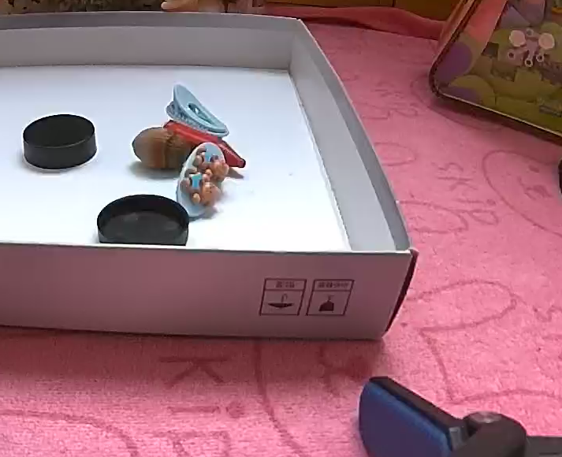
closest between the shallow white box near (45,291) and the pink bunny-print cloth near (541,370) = shallow white box
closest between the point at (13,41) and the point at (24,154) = point at (24,154)
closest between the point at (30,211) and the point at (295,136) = point at (30,211)
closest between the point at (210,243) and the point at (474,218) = point at (210,243)
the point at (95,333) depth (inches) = 6.8
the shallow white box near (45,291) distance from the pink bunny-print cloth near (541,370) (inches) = 6.4
